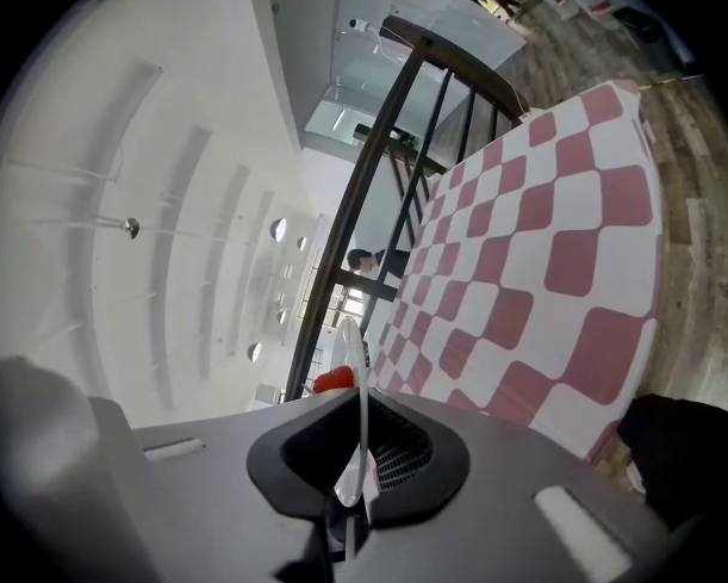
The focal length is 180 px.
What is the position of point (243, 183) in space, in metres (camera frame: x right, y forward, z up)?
(-2.639, 3.207, 2.402)

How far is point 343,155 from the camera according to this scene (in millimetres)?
2769

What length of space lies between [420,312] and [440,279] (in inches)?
3.92

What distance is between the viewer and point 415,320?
457 mm

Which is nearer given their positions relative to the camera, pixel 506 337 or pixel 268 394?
pixel 506 337

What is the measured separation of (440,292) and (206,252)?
14.267 feet

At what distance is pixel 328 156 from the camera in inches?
108.27

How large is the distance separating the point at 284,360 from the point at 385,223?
5943mm

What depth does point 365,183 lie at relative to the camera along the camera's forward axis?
0.61 meters

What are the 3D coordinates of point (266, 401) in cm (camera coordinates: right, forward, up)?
(-309.0, 474.2, -344.7)

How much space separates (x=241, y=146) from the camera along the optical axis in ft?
7.47

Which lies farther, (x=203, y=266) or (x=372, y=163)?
(x=203, y=266)

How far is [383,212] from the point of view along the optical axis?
2.12m

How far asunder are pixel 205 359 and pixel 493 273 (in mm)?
5693

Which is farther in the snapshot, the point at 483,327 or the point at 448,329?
the point at 448,329

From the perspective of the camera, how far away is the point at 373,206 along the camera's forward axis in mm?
2097

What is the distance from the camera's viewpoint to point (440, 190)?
52.1 cm
